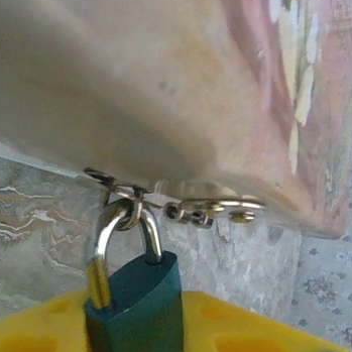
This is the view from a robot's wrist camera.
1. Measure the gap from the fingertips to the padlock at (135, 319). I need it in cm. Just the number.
1.7
